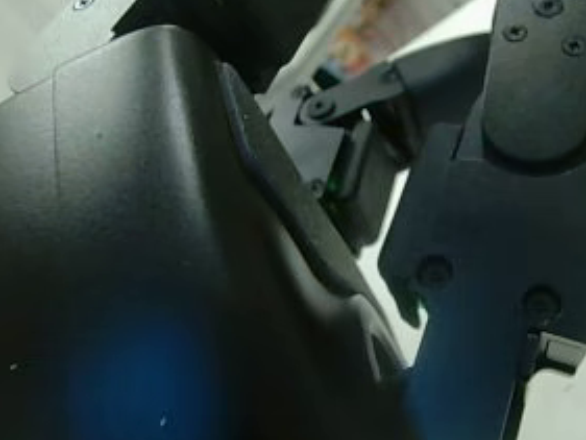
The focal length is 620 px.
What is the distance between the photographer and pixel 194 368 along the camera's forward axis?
5.7cm

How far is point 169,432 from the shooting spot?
0.056m

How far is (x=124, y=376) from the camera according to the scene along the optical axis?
59 millimetres

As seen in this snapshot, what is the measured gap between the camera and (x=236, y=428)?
55 millimetres
